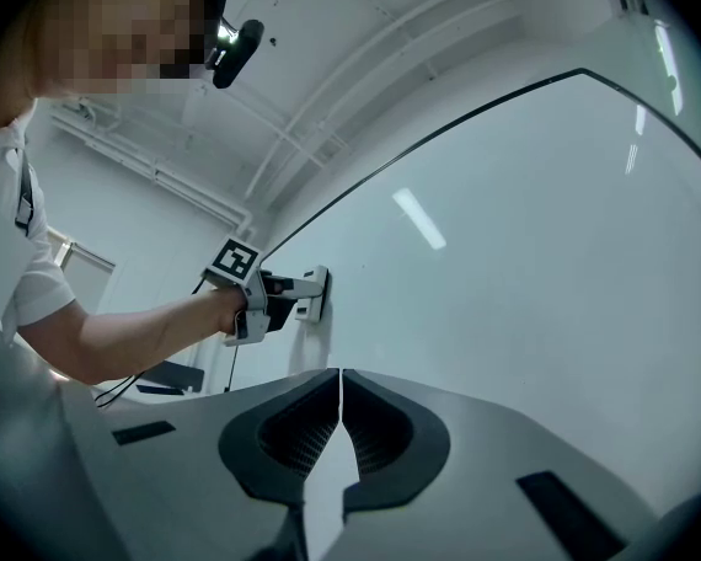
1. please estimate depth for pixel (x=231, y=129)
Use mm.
~1663 mm
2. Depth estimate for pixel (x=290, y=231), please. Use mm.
~1850 mm
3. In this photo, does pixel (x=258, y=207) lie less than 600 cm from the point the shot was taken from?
yes
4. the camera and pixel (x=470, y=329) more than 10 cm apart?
yes
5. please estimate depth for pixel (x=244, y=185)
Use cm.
~219.9 cm
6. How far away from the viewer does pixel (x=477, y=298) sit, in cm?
~17.1 cm
